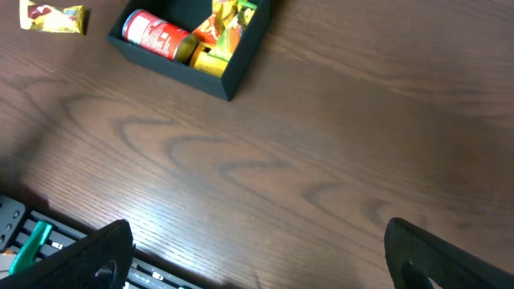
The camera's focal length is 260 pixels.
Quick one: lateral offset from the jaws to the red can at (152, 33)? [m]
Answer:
That's 0.157 meters to the left.
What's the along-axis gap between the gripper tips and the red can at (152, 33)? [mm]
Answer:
Approximately 355 millimeters.
